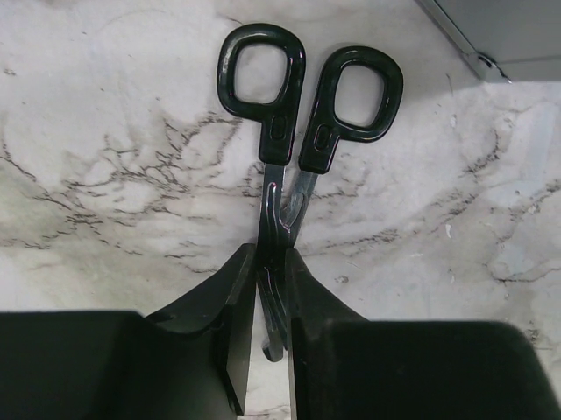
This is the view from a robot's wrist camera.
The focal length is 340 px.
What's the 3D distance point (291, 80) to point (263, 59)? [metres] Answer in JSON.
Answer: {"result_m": 0.013}
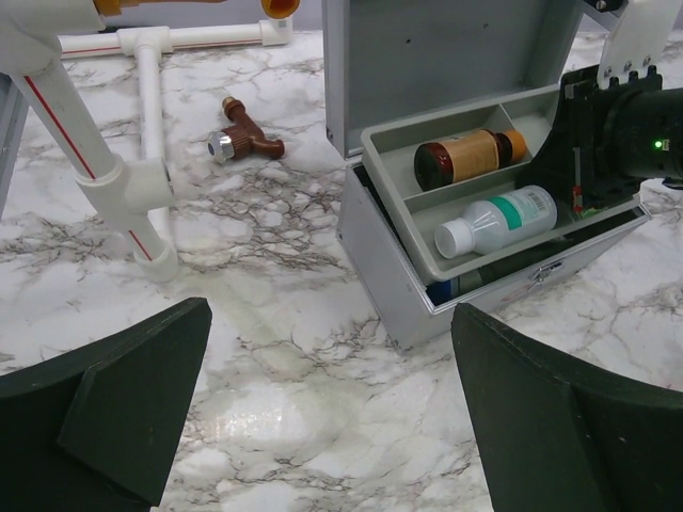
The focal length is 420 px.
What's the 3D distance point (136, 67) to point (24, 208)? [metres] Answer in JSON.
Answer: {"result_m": 0.251}
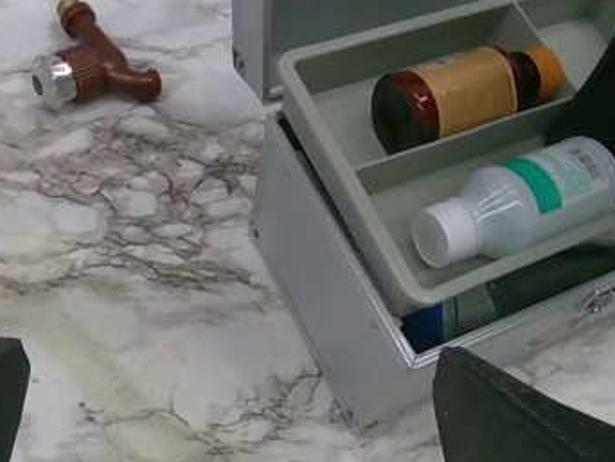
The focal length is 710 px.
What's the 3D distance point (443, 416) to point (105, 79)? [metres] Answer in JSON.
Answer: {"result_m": 0.433}
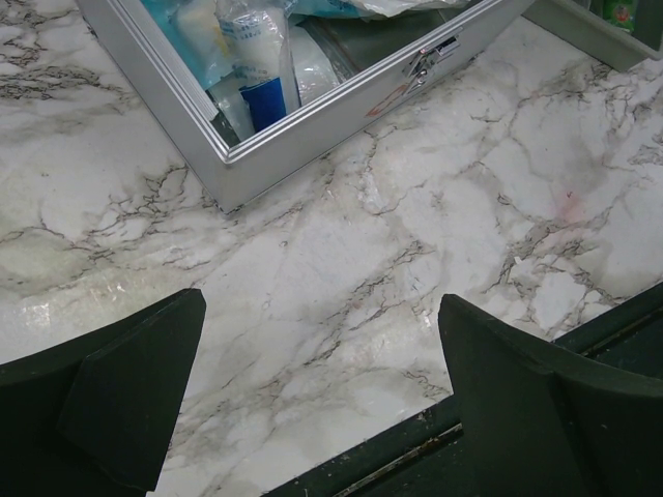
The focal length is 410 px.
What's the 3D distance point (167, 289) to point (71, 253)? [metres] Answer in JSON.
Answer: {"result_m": 0.061}
